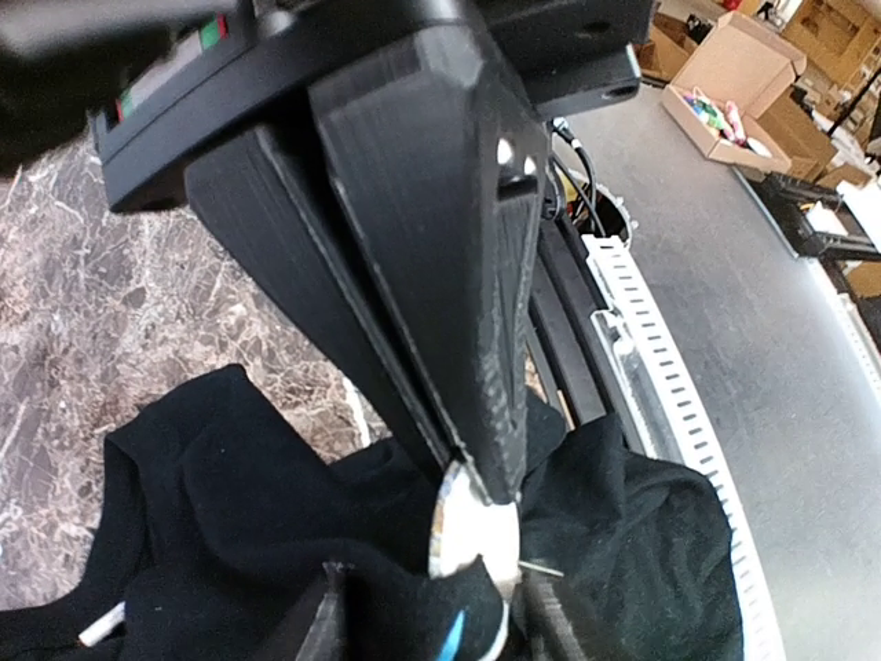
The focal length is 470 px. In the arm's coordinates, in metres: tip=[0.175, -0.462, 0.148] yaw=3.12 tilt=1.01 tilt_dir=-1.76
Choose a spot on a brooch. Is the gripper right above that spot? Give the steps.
Brooch: at (461, 529)
Spot straight below the gripper: (440, 582)
Gap right in the picture: about -0.001 m
Gap up in the picture: about 0.009 m
Picture right, in the arm's axes = (cos(yaw), sin(yaw)) = (cos(3.12), sin(3.12)) = (-1.000, 0.022)
Picture up, in the arm's axes = (-sin(yaw), cos(yaw)) = (-0.022, -1.000)
Move = gap right * picture right + gap up * picture up = -0.001 * (-1.000, 0.022) + 0.009 * (-0.022, -1.000) = (0.001, -0.009) m
Target = tip + move = (0.175, -0.462) + (0.001, -0.009) = (0.176, -0.471) m
Length of the move = sqrt(0.001^2 + (-0.009)^2) = 0.009 m
Lined up (within 0.02 m)? 0.009 < 0.02, so yes
